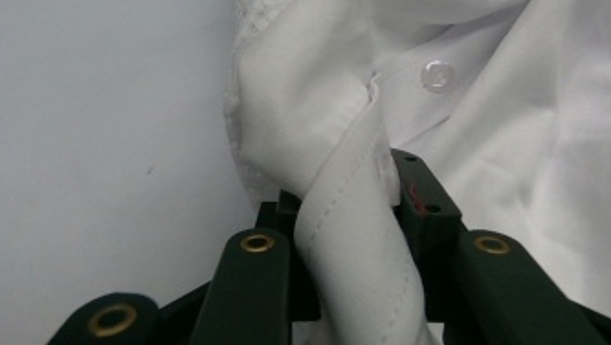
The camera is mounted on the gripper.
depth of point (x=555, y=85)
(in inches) 6.3 in
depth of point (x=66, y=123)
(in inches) 5.4 in
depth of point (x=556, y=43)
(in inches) 6.6 in
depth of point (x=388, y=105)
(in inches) 5.7 in
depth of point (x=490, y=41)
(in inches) 6.7 in
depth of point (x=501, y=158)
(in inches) 5.1 in
